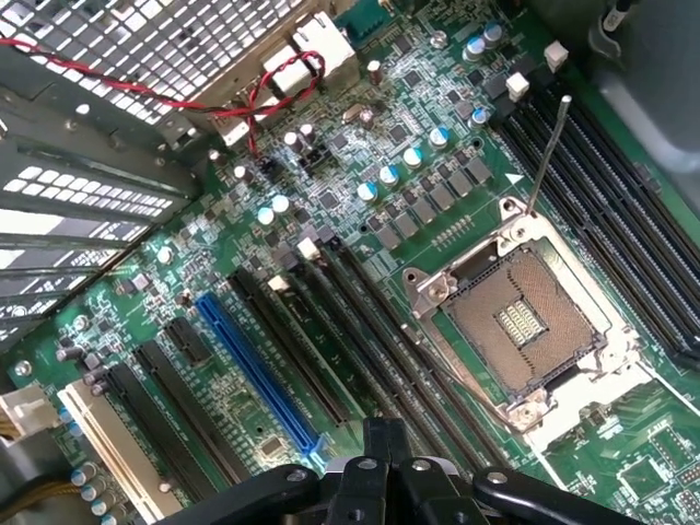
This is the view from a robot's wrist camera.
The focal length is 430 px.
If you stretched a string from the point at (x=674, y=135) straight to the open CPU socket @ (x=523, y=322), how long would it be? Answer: 4.0 inches.
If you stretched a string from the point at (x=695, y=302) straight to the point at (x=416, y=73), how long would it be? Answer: 6.5 inches.
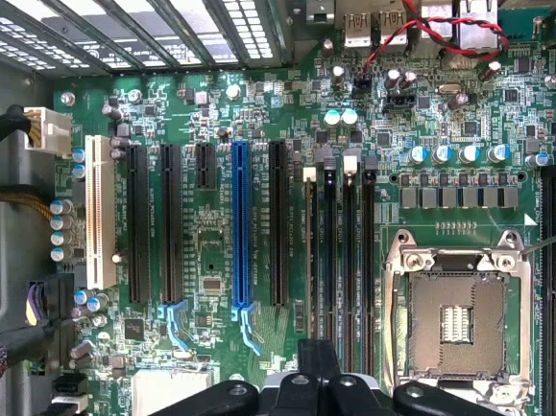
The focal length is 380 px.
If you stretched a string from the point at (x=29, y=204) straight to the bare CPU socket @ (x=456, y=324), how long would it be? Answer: 9.7 inches.
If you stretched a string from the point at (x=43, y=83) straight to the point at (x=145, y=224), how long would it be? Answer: 4.2 inches.
